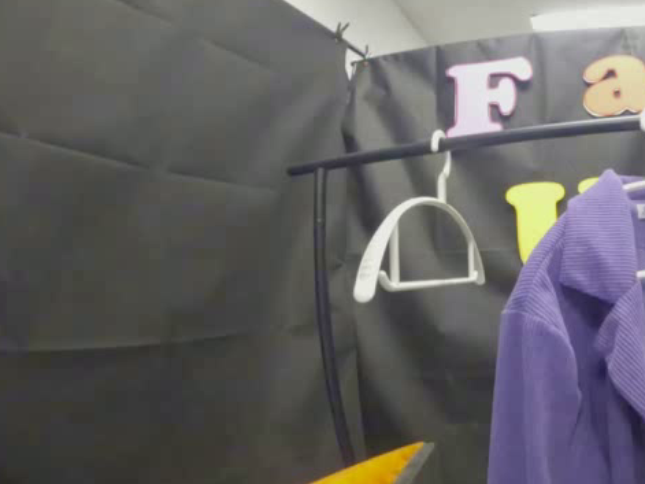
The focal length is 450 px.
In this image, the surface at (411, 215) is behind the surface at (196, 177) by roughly 21.2 cm.
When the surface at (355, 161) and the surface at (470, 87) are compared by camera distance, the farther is the surface at (470, 87).
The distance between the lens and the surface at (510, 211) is 112.3 cm.
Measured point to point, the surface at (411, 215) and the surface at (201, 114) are 69.0 cm apart.
